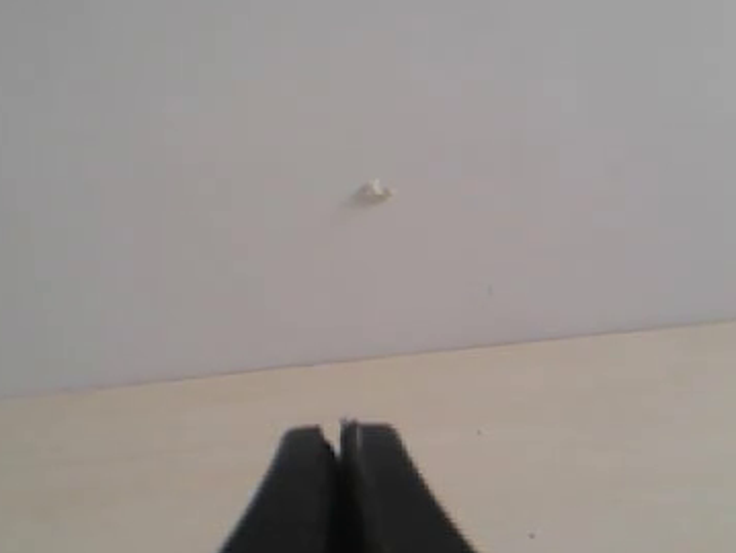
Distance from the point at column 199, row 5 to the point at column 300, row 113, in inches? 3.7 inches
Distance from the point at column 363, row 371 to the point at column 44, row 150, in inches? 10.5 inches
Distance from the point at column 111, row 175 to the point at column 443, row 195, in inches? 8.8 inches
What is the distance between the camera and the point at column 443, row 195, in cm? 69.0 centimeters
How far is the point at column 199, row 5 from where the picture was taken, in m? 0.605 meters
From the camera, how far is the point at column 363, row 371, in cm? 72.0 centimeters
